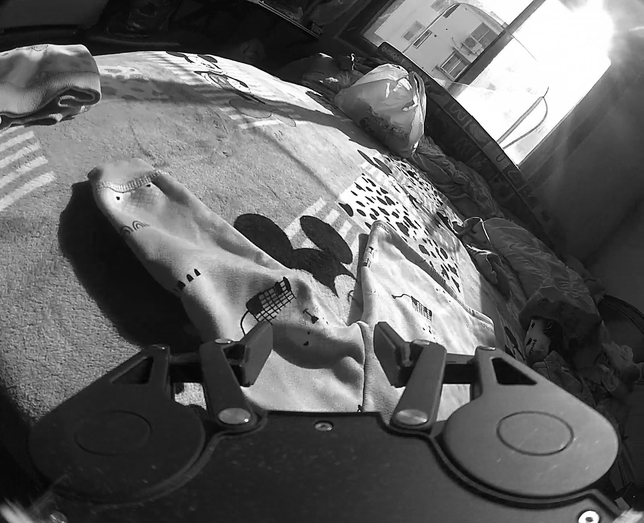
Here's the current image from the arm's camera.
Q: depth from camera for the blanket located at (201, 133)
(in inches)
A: 13.0 inches
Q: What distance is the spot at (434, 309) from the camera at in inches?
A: 15.5 inches
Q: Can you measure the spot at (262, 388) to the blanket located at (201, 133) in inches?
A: 12.2 inches
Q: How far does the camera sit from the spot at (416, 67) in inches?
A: 55.7 inches
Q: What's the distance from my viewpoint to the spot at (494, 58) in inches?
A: 51.4 inches
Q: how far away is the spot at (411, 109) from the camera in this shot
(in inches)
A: 39.7 inches
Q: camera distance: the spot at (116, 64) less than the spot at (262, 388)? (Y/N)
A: N
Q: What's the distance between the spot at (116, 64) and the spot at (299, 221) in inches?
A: 16.2 inches
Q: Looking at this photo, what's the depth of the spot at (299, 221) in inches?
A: 13.3 inches
